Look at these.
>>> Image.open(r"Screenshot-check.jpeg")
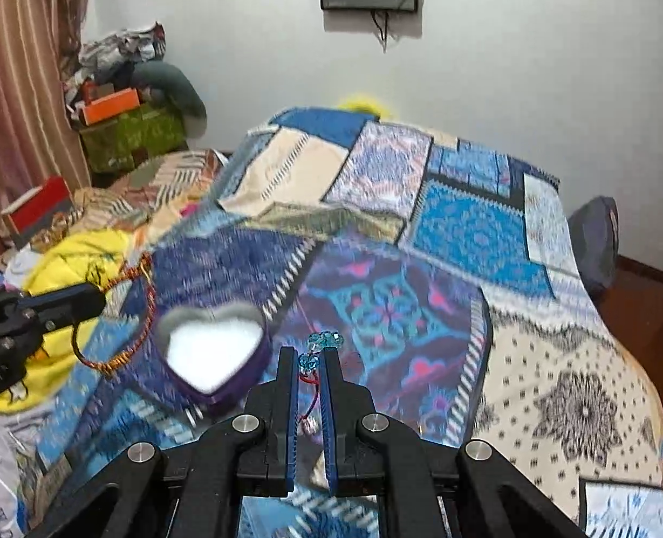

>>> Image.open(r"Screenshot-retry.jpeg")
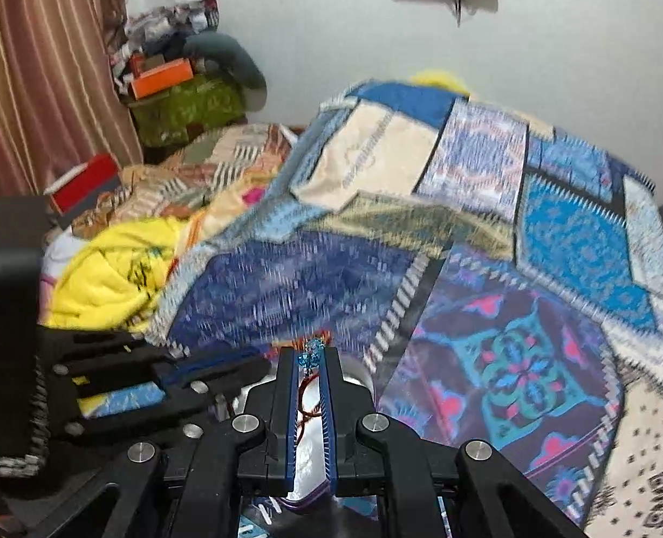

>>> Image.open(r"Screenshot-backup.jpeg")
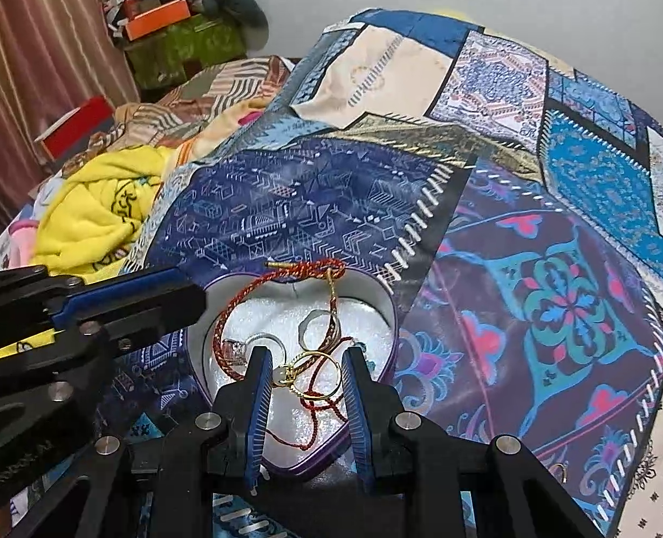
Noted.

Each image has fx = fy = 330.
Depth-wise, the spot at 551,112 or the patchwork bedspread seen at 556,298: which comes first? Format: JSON {"value": "patchwork bedspread seen at 556,298"}
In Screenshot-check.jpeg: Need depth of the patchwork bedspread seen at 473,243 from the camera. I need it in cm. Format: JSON {"value_cm": 53.8}
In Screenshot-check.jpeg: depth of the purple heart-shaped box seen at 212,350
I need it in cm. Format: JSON {"value_cm": 26.1}
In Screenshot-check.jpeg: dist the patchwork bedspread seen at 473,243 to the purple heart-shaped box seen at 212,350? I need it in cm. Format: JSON {"value_cm": 45.6}
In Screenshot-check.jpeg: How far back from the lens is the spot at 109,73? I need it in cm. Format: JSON {"value_cm": 112.1}
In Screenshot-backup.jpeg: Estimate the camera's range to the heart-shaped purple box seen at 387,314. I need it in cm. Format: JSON {"value_cm": 15.0}
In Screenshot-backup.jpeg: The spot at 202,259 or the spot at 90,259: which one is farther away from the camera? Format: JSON {"value": "spot at 90,259"}
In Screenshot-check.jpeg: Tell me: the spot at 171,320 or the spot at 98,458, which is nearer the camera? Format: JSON {"value": "spot at 98,458"}
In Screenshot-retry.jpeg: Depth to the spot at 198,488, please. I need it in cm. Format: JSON {"value_cm": 5.0}
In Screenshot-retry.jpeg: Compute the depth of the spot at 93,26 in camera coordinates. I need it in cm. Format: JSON {"value_cm": 105.1}
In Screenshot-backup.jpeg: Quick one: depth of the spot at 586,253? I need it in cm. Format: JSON {"value_cm": 18.6}
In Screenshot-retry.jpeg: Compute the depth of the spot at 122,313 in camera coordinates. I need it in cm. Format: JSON {"value_cm": 38.8}
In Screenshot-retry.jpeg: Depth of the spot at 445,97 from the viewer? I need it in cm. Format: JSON {"value_cm": 62.2}
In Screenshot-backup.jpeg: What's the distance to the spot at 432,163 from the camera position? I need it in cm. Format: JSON {"value_cm": 23.6}
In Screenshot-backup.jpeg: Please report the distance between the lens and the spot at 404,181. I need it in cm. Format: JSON {"value_cm": 21.6}
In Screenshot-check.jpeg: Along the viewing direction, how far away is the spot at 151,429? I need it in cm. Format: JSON {"value_cm": 21.2}
